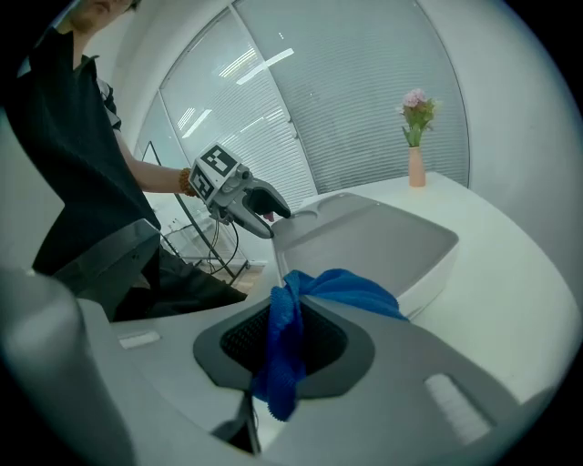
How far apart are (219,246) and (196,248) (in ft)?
1.050

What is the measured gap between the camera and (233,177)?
0.224 meters

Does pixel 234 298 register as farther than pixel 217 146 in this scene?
Yes

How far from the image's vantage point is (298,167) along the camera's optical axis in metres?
0.844

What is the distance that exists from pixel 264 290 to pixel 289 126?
852 mm

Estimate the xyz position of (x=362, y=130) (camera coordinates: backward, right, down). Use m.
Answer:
(-0.615, 0.383, -0.536)

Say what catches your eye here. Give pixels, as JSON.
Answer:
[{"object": "blue cloth", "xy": [342, 287]}]

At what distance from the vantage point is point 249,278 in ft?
4.911

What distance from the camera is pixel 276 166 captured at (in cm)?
88.2

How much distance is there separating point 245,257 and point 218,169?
1.573 metres

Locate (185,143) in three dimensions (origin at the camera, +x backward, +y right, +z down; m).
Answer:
(-0.966, -0.991, -0.788)

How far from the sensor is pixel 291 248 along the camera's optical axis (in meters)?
0.199

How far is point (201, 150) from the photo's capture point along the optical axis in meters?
0.964

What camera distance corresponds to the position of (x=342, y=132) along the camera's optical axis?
0.654 meters

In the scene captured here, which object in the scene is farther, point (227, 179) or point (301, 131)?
point (301, 131)

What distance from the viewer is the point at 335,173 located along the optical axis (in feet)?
2.629

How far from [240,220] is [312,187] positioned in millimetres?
739

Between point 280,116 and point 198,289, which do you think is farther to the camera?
point 280,116
